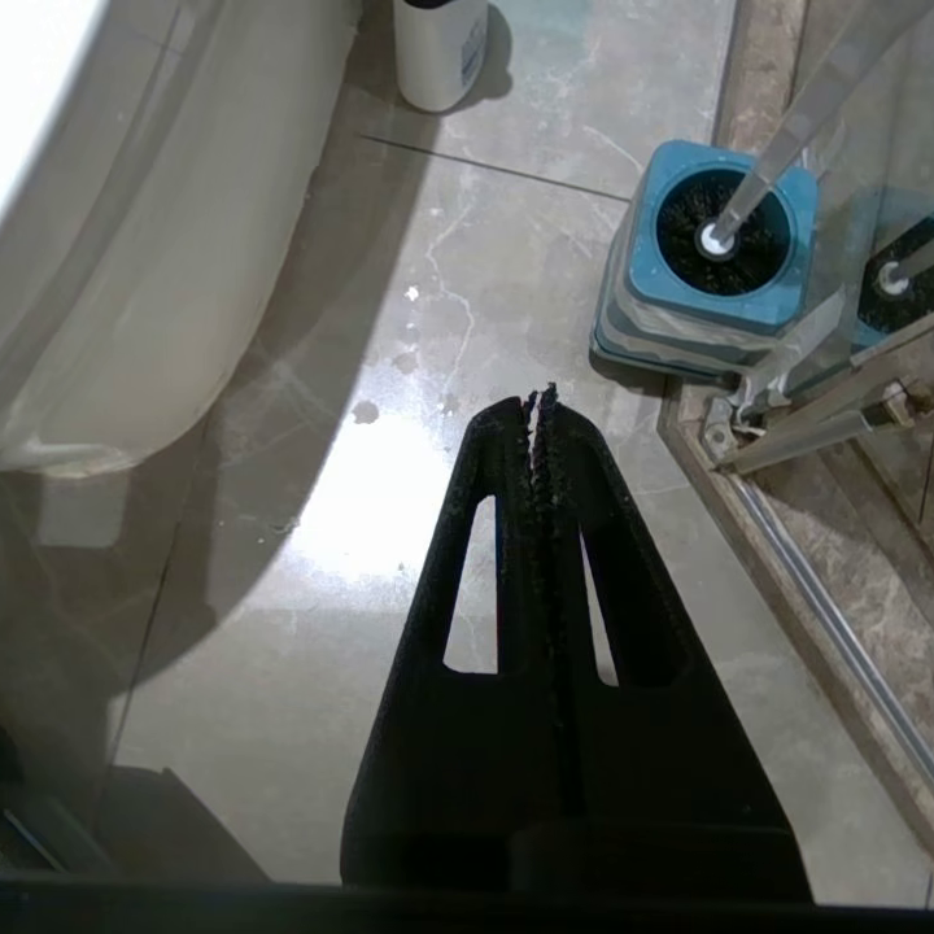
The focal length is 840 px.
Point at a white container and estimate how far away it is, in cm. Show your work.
Pixel: (439, 66)
Edge pixels: (396, 55), (484, 55)
Size in the image = 484 − 396 = 88 px
Actual size ≈ 6.8 cm
Depth = focal length × actual size ÷ size in the image = 840 × 6.8 ÷ 88 = 64.9 cm
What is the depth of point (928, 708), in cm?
56.2
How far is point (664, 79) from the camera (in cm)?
67.9
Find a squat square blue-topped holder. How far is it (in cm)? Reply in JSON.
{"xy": [762, 309], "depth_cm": 47.0}
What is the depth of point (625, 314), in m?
0.521
